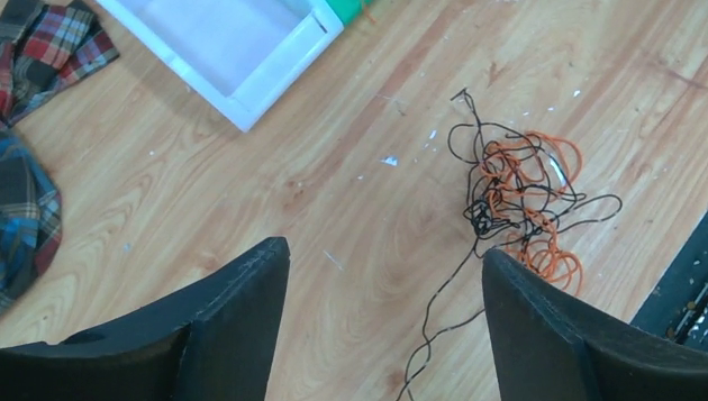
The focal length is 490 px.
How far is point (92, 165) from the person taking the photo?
436 mm

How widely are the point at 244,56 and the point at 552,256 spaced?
12.25 inches

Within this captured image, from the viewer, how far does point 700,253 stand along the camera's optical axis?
1.184 ft

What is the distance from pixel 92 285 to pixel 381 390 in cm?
25.3

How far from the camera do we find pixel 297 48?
0.39m

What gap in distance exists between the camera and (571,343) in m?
0.08

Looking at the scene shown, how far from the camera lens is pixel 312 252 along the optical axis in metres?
0.40

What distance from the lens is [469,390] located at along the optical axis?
14.38 inches

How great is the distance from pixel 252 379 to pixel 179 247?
320 mm

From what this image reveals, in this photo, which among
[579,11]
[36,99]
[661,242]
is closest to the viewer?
[661,242]

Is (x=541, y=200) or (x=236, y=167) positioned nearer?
(x=541, y=200)

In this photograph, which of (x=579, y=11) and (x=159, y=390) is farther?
(x=579, y=11)

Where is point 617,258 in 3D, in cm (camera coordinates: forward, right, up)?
(36.7, 20.7, -4.6)

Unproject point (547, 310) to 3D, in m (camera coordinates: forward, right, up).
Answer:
(0.092, 0.038, -0.021)

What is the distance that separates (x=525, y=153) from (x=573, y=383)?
340 millimetres

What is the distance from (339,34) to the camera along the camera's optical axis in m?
0.43

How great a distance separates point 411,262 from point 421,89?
5.77 inches

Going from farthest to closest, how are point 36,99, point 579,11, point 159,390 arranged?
point 36,99 → point 579,11 → point 159,390

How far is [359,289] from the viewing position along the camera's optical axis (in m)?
0.39

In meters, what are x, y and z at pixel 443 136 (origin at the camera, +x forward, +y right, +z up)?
(0.401, 0.075, 0.053)

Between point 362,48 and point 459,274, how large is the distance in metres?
0.21

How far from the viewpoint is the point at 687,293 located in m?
0.36
